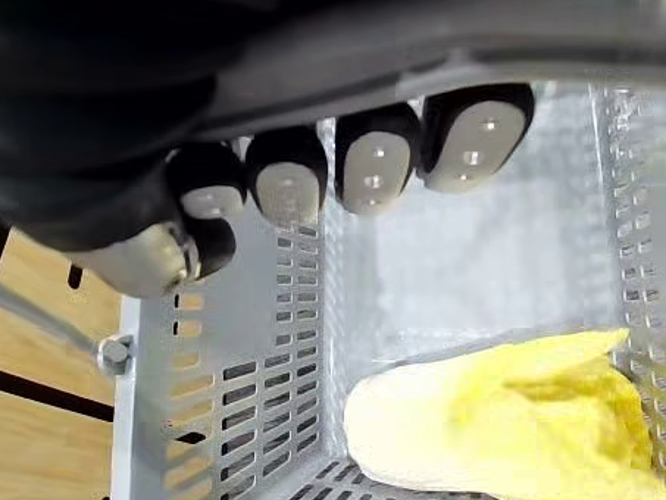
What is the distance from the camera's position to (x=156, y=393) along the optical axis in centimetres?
21.0

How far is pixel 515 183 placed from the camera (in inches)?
12.43

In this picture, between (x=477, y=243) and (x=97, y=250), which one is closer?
(x=97, y=250)

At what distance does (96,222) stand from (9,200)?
0.013 m

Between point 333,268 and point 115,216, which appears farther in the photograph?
point 333,268

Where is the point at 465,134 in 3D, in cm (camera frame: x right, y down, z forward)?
(2.4, -2.1, 8.3)

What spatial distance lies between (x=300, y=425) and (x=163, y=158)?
0.950 ft

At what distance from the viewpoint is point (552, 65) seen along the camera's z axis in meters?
0.064

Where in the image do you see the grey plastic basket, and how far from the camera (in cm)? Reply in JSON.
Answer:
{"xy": [250, 447], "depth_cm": 27.6}

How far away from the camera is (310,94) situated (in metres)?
0.067

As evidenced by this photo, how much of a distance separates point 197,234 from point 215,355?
16.7cm

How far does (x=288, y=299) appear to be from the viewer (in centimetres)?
31.7

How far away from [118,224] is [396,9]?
55 millimetres

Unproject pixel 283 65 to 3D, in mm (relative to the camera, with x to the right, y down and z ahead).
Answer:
(-7, -27, 64)

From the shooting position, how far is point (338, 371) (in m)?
0.359

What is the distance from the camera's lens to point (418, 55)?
0.208 ft

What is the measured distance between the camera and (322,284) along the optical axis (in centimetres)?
36.2

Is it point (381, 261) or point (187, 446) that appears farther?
point (381, 261)
